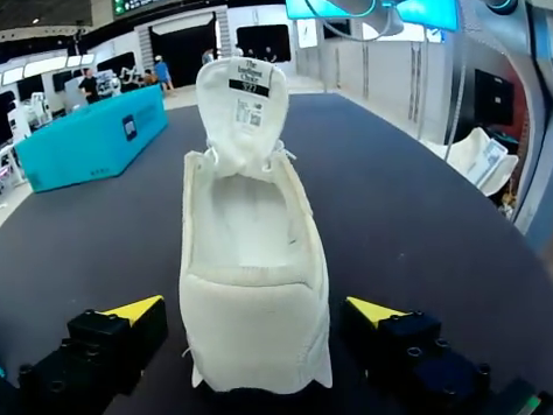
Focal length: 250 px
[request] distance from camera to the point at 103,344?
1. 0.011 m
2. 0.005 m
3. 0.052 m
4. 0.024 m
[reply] 3. 0.052 m
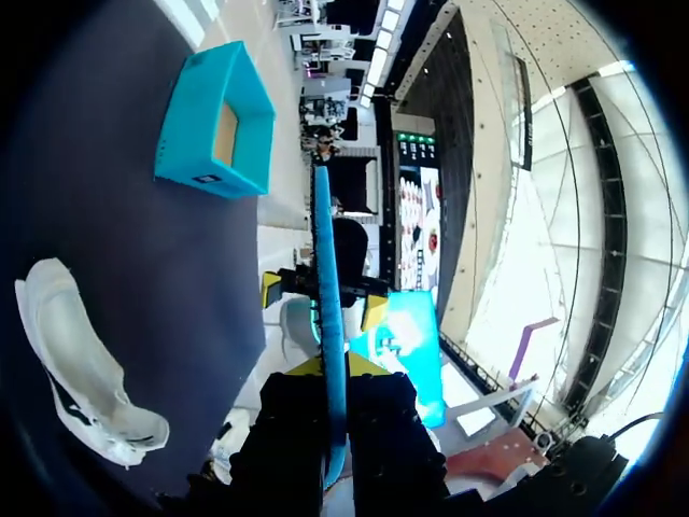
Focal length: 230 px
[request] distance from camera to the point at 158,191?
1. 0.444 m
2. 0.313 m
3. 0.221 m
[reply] 2. 0.313 m
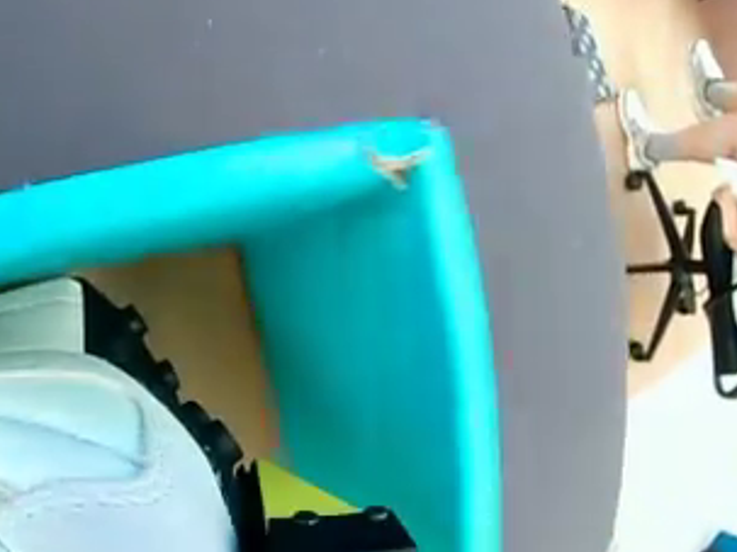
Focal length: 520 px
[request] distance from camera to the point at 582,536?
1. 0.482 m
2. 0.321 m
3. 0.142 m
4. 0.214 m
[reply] 2. 0.321 m
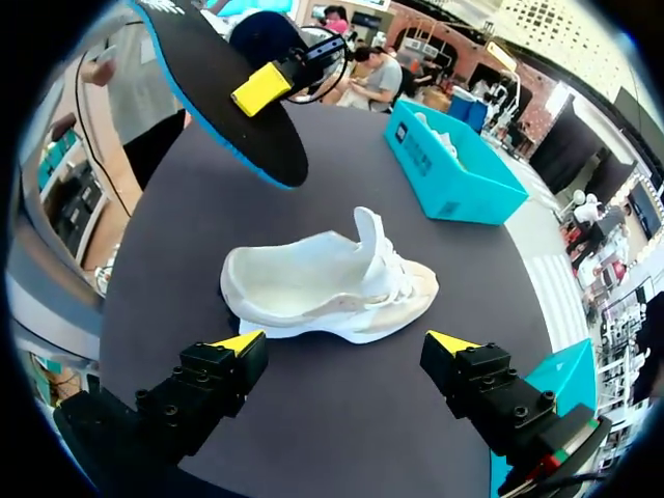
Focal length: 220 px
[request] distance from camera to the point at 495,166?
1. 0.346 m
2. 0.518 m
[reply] 2. 0.518 m
